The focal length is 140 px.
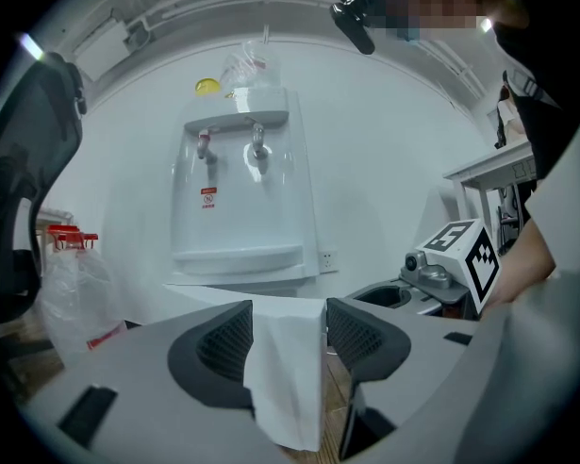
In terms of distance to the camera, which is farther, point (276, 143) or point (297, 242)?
point (276, 143)

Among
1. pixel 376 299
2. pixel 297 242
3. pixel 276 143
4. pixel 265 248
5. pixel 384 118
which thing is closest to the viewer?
pixel 376 299

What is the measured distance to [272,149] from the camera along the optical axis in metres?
0.281

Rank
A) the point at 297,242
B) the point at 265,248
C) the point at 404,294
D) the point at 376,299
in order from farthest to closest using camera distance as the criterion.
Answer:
the point at 297,242 → the point at 265,248 → the point at 376,299 → the point at 404,294

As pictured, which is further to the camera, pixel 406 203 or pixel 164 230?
pixel 406 203

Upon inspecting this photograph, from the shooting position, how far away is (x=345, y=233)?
550mm

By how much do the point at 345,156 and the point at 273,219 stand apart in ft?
1.744

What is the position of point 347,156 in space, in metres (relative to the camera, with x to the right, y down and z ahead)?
(0.264, -0.348, 0.581)

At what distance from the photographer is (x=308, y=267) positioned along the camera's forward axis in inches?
9.41

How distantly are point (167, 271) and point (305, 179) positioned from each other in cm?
31.1

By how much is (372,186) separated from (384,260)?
339 millimetres

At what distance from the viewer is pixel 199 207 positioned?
25.5 centimetres

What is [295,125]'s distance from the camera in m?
0.260

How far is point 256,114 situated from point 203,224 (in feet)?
0.854

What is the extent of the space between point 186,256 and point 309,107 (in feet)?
2.749

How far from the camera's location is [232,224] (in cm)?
26.0

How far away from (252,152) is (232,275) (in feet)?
0.824

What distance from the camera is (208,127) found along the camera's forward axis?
224mm

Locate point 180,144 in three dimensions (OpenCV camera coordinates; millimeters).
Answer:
(-238, -191, 236)

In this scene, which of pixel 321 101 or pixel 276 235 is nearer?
pixel 276 235

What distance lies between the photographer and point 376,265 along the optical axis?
55.1 centimetres

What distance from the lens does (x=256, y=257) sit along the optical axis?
0.676 feet

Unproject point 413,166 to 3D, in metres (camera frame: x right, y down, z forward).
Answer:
(0.707, -0.376, 0.620)
